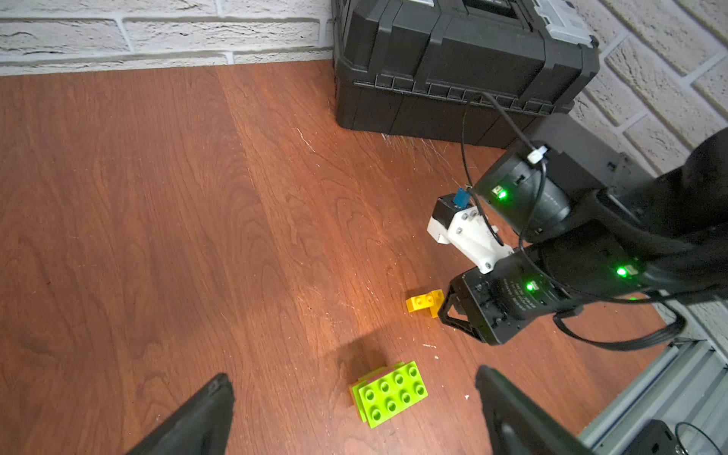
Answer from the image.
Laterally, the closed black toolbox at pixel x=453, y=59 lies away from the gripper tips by 13.6 centimeters right.
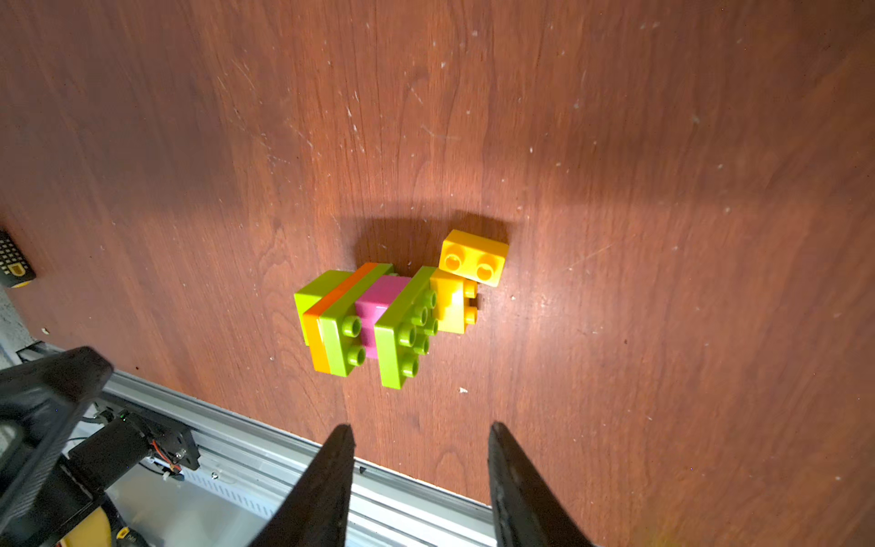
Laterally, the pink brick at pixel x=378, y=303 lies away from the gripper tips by 2.3 centimeters left.
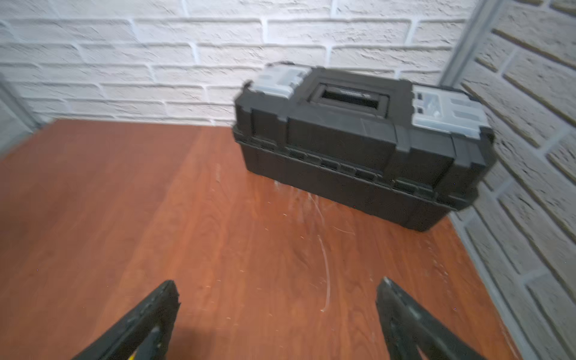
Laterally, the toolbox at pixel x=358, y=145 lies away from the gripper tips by 11.8 centimeters right.
